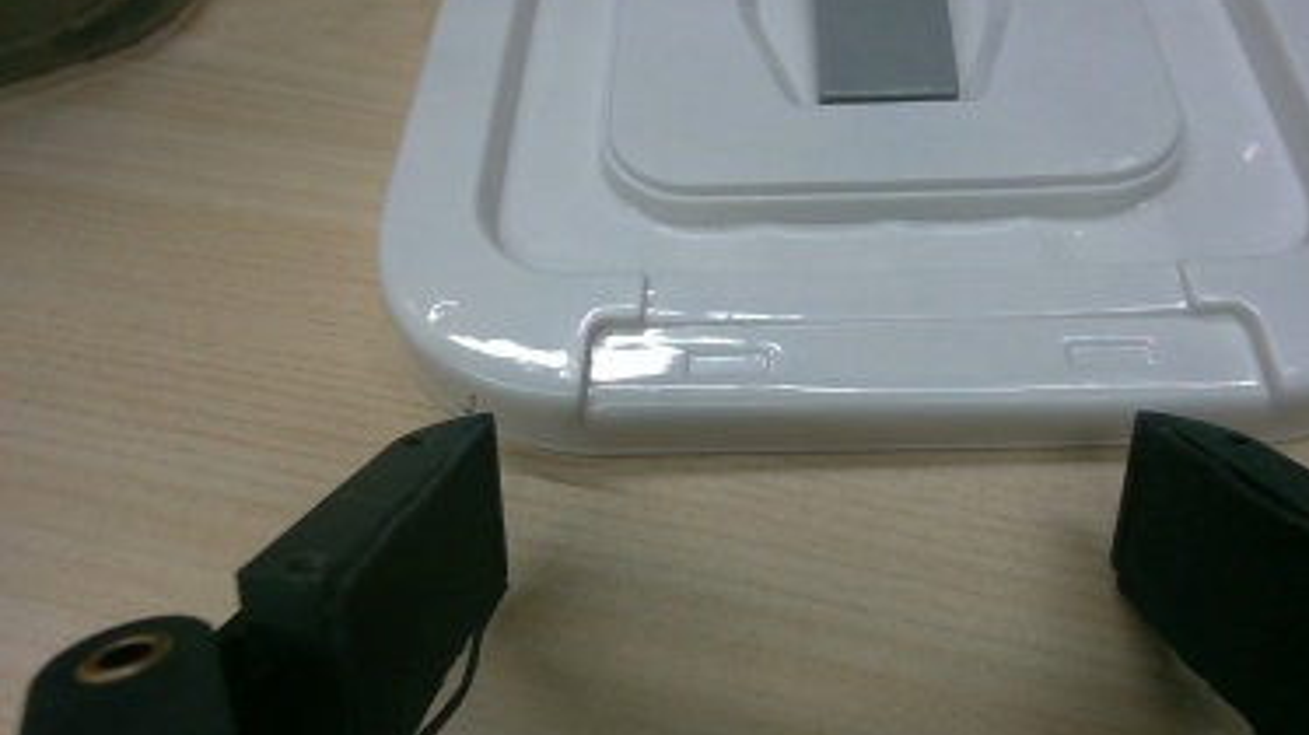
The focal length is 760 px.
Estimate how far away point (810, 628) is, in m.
0.10
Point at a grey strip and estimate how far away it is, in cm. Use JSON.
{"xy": [894, 36], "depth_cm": 13.8}
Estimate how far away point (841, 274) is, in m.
0.12
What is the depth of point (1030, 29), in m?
0.14
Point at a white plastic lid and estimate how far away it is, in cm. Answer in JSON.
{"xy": [911, 351], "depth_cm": 10.6}
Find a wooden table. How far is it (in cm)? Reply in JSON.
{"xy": [190, 313], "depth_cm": 13.3}
